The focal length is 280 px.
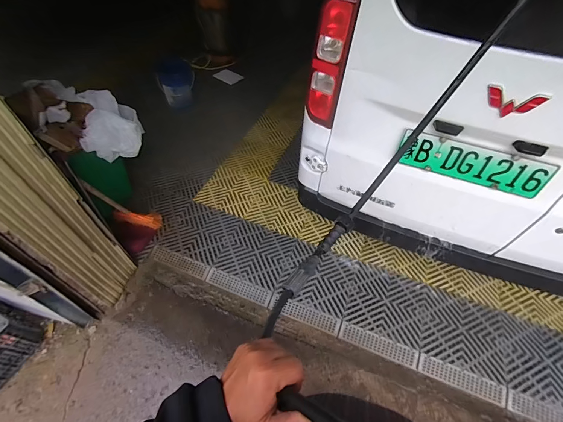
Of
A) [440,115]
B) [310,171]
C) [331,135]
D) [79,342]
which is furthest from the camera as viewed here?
[79,342]

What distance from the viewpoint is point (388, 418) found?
357mm

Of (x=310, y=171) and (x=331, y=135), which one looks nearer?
(x=331, y=135)

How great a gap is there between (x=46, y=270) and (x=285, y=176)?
1.416 metres

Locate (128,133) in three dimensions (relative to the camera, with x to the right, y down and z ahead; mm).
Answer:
(-811, -410, 1508)

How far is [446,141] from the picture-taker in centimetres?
92.6

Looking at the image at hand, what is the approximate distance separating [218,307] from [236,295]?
0.373ft

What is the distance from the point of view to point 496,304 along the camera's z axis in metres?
1.461

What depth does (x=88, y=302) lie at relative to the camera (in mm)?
1479

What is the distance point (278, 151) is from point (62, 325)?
1794 millimetres

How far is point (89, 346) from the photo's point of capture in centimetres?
149.8

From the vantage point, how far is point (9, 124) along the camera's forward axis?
2.493 ft

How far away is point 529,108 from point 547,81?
0.076 m

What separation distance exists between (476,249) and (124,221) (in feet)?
6.096

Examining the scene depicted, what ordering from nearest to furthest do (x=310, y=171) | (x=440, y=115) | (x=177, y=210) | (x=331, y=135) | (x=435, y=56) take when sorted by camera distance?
(x=435, y=56), (x=440, y=115), (x=331, y=135), (x=310, y=171), (x=177, y=210)

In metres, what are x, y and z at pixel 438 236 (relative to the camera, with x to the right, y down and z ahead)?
(0.663, 0.109, 1.201)

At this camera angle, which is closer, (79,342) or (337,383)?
(337,383)

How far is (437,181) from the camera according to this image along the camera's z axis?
1.033 metres

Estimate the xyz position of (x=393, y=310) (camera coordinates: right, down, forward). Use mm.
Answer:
(578, 514, 1464)

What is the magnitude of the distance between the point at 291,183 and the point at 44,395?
5.704 ft

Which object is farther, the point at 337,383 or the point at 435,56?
the point at 337,383

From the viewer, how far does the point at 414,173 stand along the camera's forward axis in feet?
3.412

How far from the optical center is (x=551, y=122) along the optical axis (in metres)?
0.773
